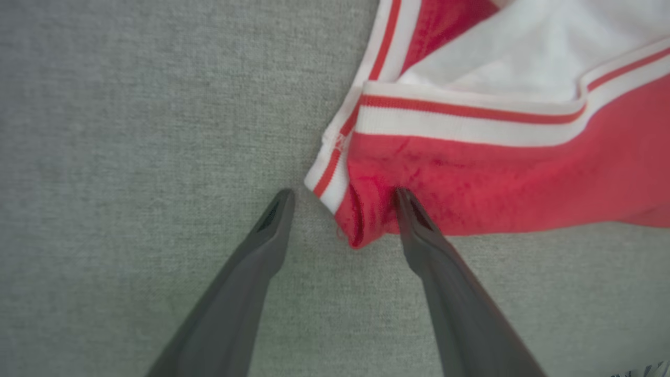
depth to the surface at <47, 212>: 3 inches
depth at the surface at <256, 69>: 4 inches
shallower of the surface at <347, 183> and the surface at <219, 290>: the surface at <219, 290>
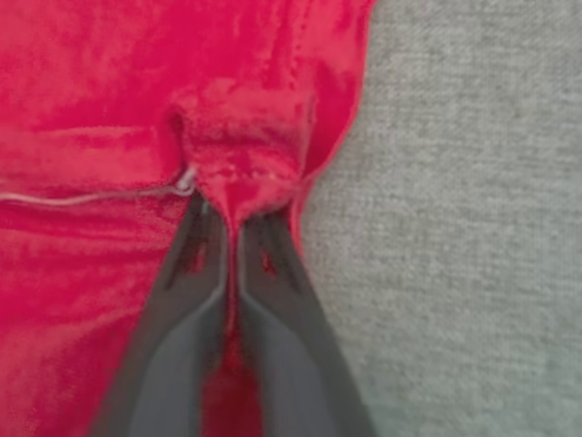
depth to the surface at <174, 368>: 3 inches
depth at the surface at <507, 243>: 4 inches
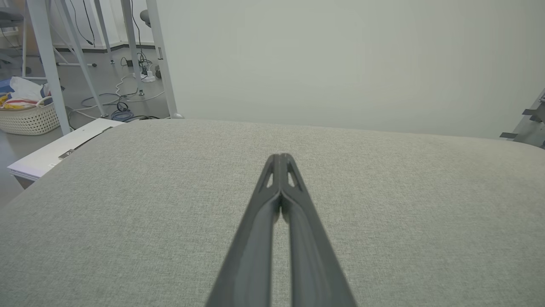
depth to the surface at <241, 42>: 23 inches
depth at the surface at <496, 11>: 19 inches
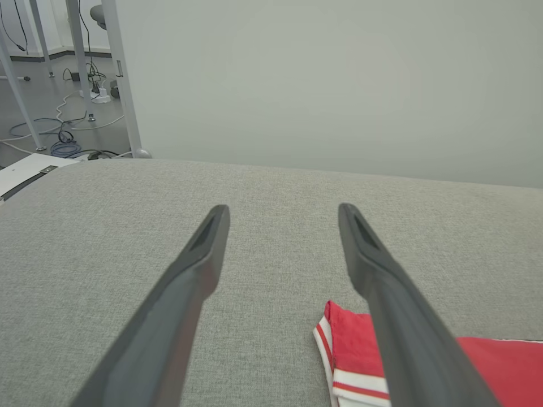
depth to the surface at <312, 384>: 8 inches
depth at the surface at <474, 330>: 9 inches
